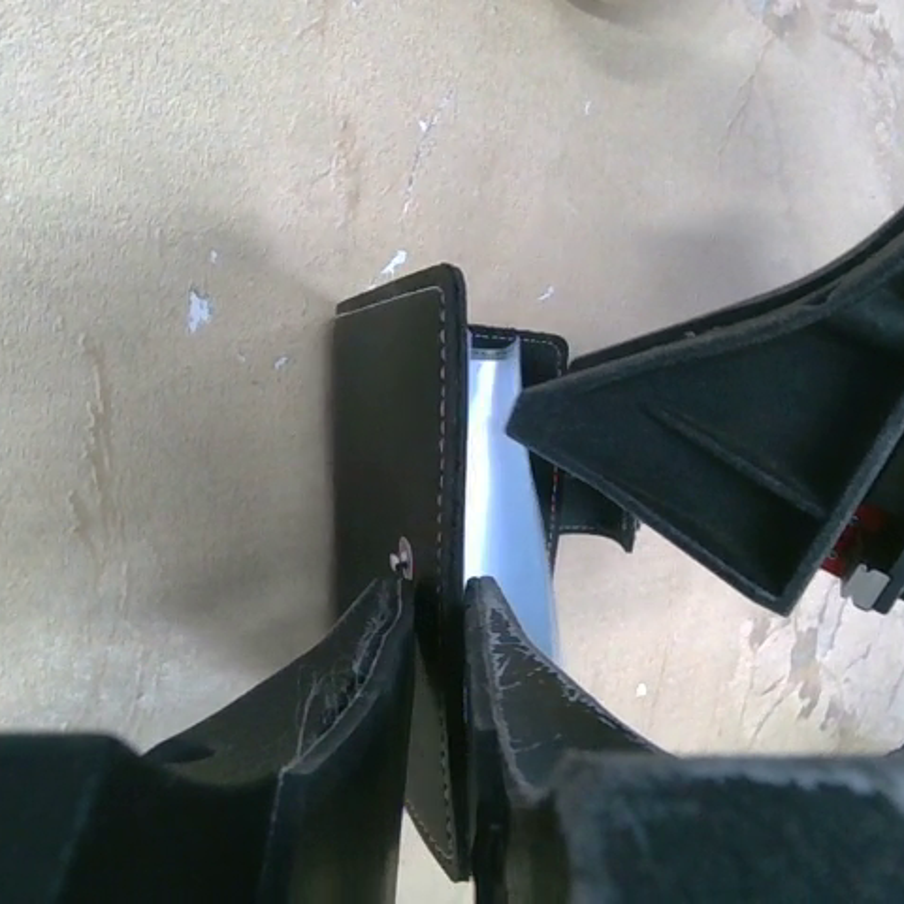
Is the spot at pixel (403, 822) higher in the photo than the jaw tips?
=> no
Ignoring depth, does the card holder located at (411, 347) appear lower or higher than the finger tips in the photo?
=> higher
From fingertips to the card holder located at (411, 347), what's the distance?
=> 1.8 in
